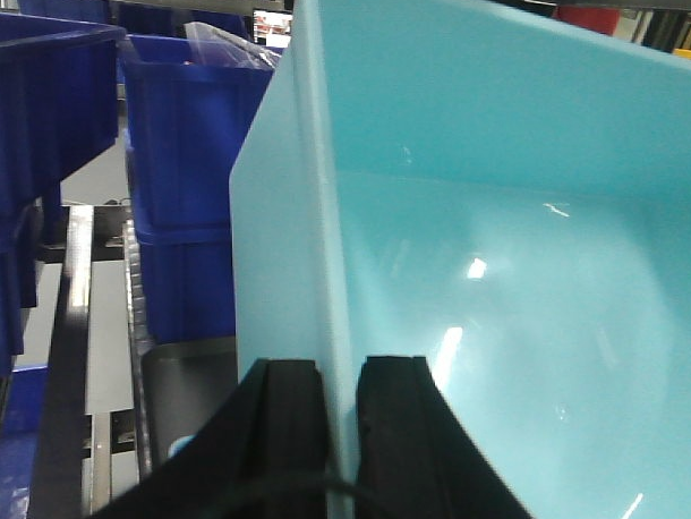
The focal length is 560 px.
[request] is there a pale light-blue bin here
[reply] Yes.
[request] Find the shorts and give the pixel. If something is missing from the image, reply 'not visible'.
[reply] not visible
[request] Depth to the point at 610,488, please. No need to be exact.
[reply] About 245 mm.
